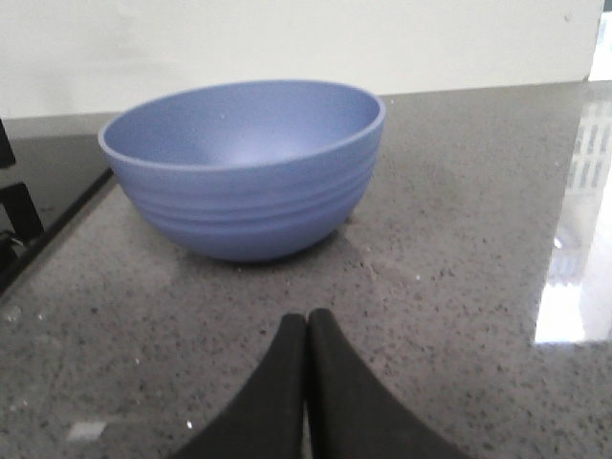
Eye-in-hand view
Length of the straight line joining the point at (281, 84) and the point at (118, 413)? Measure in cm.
It comes to 22cm.

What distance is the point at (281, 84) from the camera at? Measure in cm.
The depth is 32cm.

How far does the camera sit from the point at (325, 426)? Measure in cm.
The camera is 7cm from the point at (325, 426).

